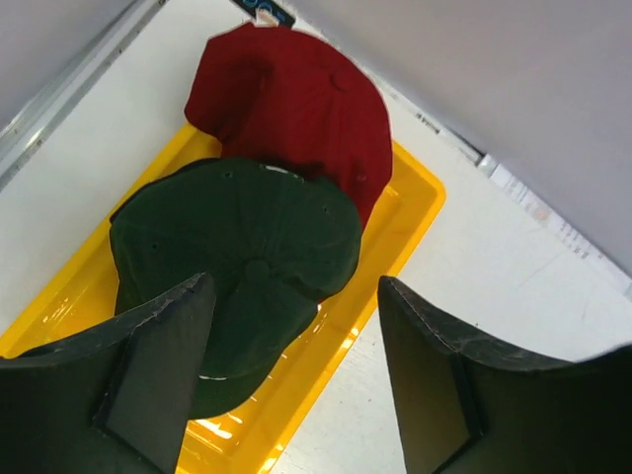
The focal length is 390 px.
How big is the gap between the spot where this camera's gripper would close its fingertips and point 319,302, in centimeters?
14.2

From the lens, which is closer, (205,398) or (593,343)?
(205,398)

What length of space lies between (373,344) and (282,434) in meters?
0.149

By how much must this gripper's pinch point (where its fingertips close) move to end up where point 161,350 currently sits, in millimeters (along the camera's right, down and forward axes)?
(-33, 12, -49)

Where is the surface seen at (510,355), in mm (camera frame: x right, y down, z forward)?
(38, 22, 73)

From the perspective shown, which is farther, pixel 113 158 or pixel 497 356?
pixel 113 158

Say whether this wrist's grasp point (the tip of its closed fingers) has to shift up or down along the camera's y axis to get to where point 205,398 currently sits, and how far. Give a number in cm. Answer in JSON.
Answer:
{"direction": "down", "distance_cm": 12.4}

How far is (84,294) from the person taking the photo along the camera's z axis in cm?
36.0

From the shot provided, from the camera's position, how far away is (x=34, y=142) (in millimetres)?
372

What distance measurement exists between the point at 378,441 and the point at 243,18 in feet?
1.651

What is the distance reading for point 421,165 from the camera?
0.404 metres

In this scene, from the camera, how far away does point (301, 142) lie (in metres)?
0.292

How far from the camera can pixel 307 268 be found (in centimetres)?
24.8

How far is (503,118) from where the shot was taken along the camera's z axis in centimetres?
44.7

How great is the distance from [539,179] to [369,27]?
29.3 cm

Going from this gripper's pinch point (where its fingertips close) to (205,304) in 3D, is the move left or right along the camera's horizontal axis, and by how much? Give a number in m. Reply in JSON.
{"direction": "left", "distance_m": 0.032}

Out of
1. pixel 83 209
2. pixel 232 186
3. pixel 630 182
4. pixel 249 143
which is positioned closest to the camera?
pixel 232 186

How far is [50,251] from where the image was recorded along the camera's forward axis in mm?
365

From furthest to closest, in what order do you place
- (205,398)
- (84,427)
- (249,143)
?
(205,398) → (249,143) → (84,427)

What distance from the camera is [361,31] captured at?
444 millimetres

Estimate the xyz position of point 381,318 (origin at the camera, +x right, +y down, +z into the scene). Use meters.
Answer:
(0.027, 0.029, 0.143)

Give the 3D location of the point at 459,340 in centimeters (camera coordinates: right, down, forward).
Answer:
(3.3, 2.2, 8.4)

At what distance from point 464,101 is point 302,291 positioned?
13.42 inches

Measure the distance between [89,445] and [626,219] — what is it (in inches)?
23.81

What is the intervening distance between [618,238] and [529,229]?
0.409 ft

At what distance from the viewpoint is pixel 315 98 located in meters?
0.288

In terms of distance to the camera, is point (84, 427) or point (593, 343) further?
point (593, 343)
